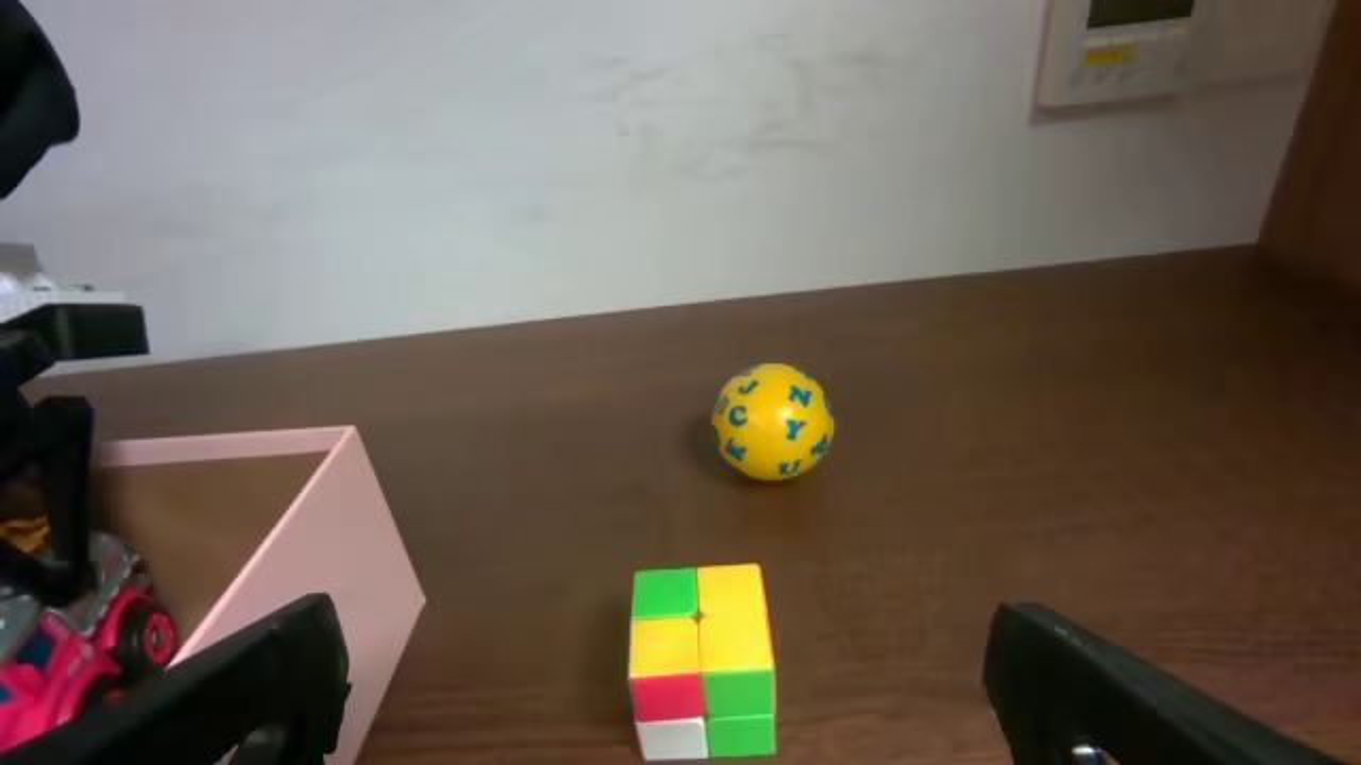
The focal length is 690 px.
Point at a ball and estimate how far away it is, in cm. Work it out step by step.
Location: (773, 411)
Edges: (754, 366), (791, 477)
Apparent size = √((791 − 754)² + (477 − 366)²) = 117 px
Physical size ≈ 6.2 cm
Distance = focal length × physical size / apparent size = 690 × 6.2 / 117 = 36.6 cm
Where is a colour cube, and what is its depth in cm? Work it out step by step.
Location: (702, 657)
Edges: (631, 667), (773, 658)
Apparent size = √((773 − 631)² + (667 − 658)²) = 142 px
Physical size ≈ 4.8 cm
Distance = focal length × physical size / apparent size = 690 × 4.8 / 142 = 23.3 cm
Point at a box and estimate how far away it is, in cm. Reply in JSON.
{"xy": [251, 517], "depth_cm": 30.2}
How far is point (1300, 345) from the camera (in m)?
0.472
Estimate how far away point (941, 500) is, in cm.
36.6
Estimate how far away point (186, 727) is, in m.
0.065
